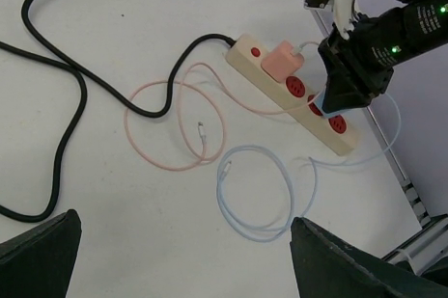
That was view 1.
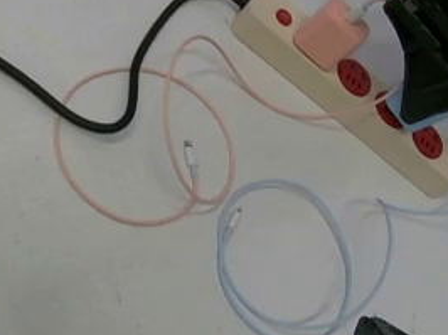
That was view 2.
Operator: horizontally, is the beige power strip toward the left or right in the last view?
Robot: right
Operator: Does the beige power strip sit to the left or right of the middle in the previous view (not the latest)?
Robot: right
